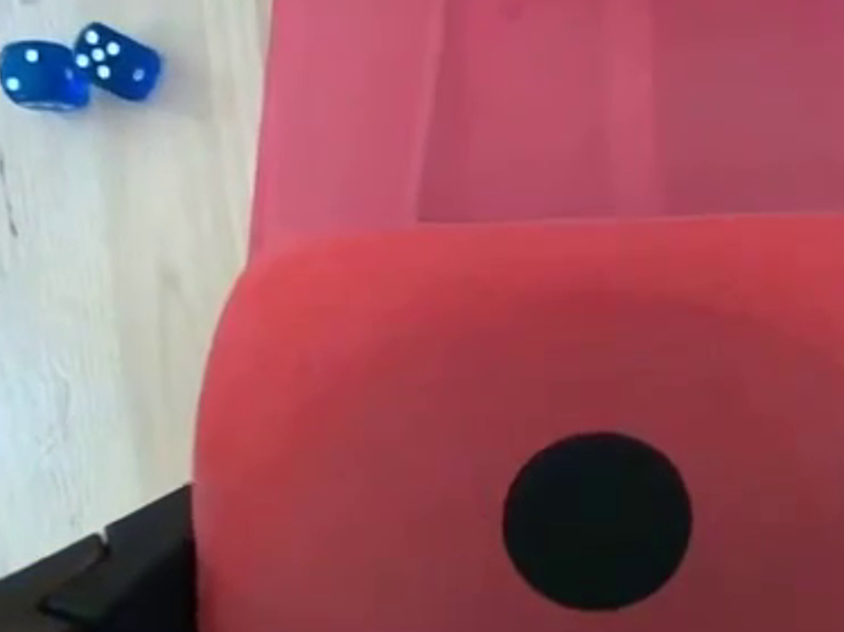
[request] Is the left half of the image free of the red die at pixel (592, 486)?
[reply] yes
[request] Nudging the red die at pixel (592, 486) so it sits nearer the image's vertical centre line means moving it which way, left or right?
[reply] left
